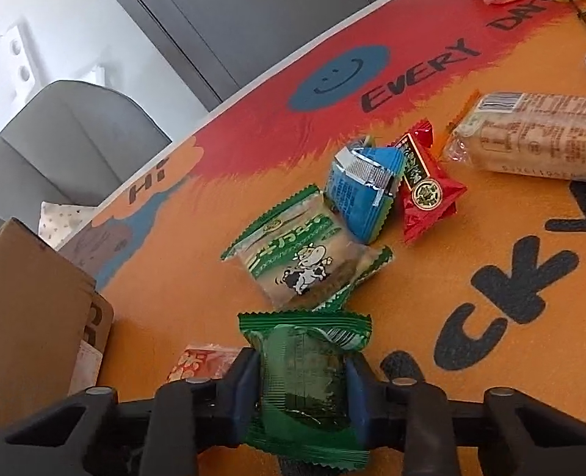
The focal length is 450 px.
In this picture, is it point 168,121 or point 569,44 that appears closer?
point 569,44

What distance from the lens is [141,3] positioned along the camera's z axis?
1556 millimetres

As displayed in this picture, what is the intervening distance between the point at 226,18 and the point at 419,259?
176.9 cm

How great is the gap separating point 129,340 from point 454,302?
20.6cm

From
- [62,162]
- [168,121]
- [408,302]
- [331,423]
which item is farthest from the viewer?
[168,121]

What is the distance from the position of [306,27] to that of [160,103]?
0.691 m

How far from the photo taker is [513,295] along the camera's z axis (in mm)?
152

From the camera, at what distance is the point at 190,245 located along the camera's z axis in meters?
0.312

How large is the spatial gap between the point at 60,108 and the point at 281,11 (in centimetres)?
116.8

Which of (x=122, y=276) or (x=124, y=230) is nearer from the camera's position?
(x=122, y=276)

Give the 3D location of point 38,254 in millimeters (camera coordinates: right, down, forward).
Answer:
(-155, 9, 248)

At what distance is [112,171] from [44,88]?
9.96 inches

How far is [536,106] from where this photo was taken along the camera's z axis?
6.61 inches

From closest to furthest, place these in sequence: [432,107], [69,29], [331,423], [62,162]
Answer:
[331,423], [432,107], [62,162], [69,29]

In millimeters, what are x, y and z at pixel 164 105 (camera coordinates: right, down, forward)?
(-540, -557, 1811)

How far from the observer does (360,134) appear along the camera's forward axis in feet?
0.929

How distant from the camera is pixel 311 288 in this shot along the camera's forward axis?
0.186 metres

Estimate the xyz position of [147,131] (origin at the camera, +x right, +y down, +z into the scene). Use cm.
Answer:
(-29.4, -21.6, 87.3)

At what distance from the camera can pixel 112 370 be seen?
266 mm

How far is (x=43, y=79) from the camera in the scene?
1589mm

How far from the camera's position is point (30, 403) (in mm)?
197

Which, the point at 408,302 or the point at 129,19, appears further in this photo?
the point at 129,19

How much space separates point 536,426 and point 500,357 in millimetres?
69
